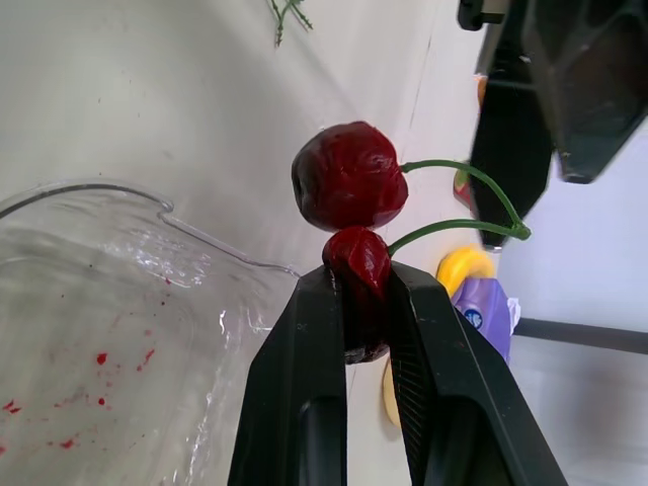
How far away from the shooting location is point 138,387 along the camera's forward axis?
18.8cm

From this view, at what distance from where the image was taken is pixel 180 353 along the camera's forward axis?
20.5 centimetres

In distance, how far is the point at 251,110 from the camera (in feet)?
0.800

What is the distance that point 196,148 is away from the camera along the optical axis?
214mm

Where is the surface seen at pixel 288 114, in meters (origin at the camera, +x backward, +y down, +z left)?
(-0.269, -0.088, 0.025)

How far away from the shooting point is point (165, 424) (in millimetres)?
199

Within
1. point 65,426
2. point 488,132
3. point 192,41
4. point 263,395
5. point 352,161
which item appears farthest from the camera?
point 192,41

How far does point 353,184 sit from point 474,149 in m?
0.059

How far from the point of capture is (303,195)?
0.100 metres

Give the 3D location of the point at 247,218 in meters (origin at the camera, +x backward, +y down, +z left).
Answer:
(-0.243, -0.016, 0.047)

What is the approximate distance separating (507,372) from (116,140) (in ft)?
0.606

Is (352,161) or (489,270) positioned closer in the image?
(352,161)

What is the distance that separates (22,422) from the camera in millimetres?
153

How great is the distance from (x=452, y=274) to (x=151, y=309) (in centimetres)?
36.7

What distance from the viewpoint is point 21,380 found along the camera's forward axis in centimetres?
15.2

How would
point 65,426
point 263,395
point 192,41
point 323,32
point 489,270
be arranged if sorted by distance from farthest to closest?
point 489,270
point 323,32
point 192,41
point 65,426
point 263,395

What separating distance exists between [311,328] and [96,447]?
0.163 meters

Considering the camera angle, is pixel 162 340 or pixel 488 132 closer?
pixel 488 132

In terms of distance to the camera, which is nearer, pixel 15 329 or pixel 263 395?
pixel 263 395

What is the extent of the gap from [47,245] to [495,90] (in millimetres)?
180

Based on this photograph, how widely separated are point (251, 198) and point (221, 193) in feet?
0.075

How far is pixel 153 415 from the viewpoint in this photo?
194mm

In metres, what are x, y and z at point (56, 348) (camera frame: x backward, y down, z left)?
(-0.161, 0.043, 0.110)
